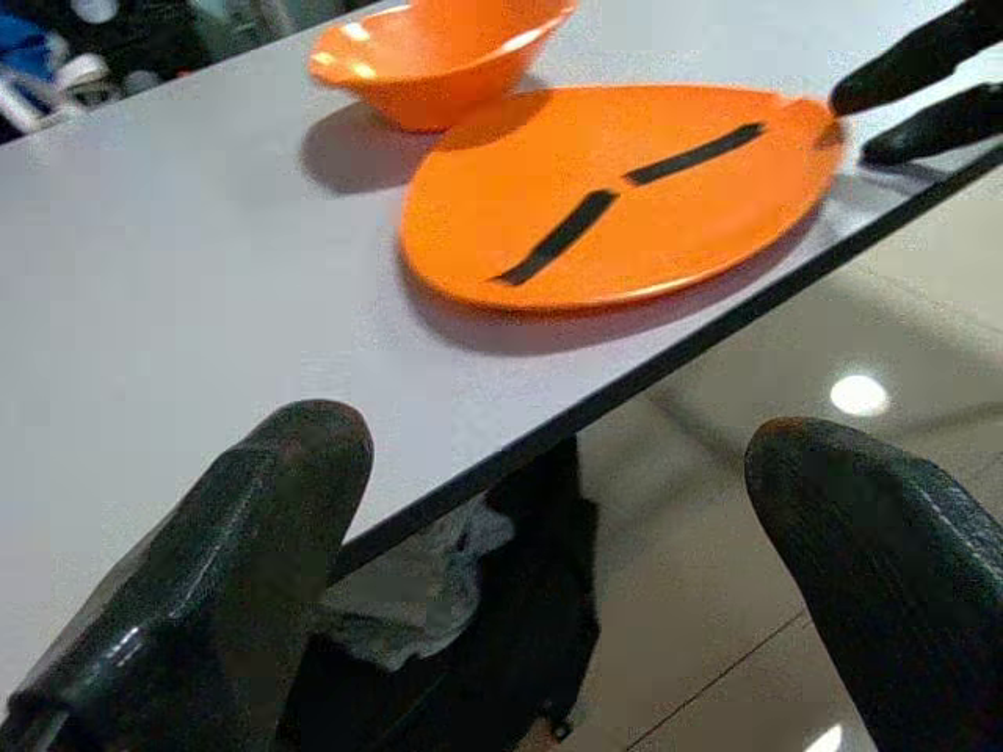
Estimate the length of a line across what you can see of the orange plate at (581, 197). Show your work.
Actual span ≈ 20.3 cm
Endpoints: (407, 203), (824, 191)
Span in pixels = √((824 - 407)² + (203 - 191)²) = 417 px
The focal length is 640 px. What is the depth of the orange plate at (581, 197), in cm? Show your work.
Depth = focal length × actual span / span in pixels = 640 × 20.3 / 417 = 31.2 cm
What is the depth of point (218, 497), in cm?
6.7
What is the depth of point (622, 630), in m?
0.816
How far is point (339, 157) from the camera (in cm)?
44.0
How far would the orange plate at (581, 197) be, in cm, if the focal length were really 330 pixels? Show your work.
Depth = focal length × actual span / span in pixels = 330 × 20.3 / 417 = 16.1 cm
